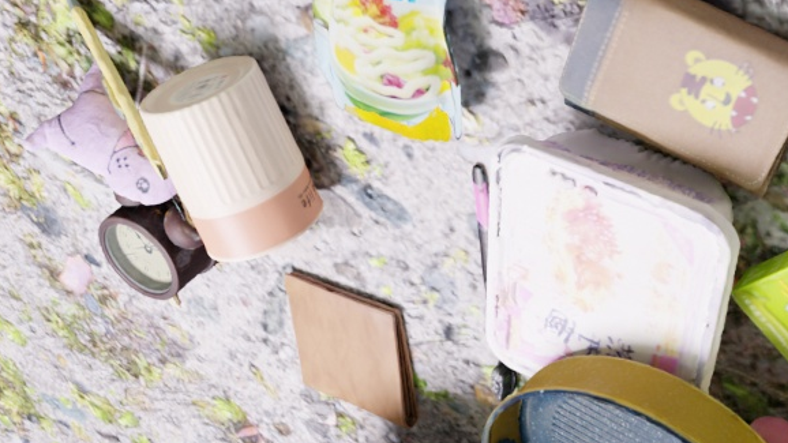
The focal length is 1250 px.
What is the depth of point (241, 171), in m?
0.765
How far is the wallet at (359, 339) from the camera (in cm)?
92.1
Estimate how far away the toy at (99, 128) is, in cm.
85.4
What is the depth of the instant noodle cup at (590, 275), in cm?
68.7
